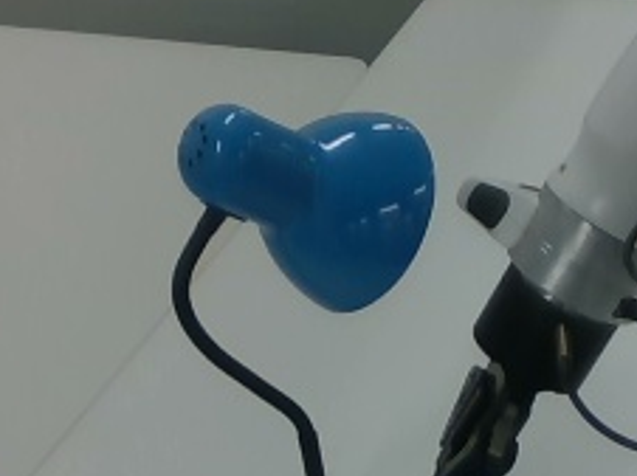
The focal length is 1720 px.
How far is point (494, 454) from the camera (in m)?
0.990
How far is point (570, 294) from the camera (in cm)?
96.3
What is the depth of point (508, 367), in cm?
99.4
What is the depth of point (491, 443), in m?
0.993
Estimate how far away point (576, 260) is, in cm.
95.7
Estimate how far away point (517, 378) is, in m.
0.994
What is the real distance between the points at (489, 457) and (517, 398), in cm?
3.9
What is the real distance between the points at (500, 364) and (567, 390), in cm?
4.4
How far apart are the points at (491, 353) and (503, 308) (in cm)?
2.7
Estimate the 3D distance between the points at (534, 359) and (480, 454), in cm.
6.3
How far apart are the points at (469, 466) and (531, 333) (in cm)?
8.5
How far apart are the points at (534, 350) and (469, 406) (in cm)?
5.9
